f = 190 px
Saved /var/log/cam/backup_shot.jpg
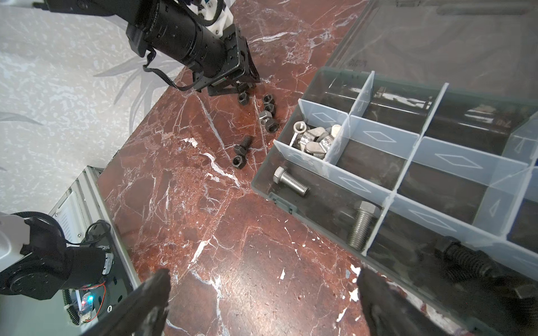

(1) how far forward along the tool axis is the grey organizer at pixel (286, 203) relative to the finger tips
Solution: About 12.2 cm along the axis.
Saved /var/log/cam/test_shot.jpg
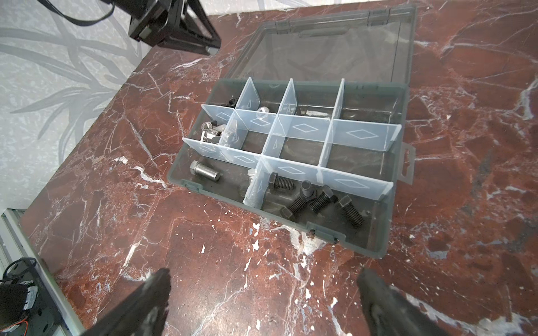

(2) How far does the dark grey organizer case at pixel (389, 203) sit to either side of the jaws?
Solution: Looks like 12.8 cm right.
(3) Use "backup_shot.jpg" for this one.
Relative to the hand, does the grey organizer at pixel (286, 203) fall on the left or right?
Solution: Right for the grey organizer at pixel (286, 203).
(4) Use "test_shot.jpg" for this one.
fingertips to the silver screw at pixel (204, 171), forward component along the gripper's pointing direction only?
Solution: 22.0 cm.
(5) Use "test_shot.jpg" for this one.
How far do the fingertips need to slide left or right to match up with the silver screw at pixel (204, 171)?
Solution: That's 9.1 cm left.
